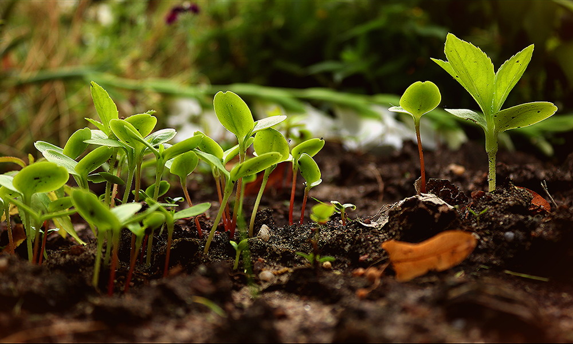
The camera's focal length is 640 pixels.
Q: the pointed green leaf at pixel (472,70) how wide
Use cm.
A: approx. 1.6 cm
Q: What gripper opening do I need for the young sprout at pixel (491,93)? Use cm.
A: approx. 3.9 cm
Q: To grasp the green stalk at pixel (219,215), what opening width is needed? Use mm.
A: approx. 2 mm
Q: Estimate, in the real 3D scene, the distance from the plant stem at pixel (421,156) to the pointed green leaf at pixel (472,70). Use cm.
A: approx. 4.2 cm
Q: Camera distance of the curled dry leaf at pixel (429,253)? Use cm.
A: approx. 22.0 cm
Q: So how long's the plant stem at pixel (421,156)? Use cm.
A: approx. 3.1 cm
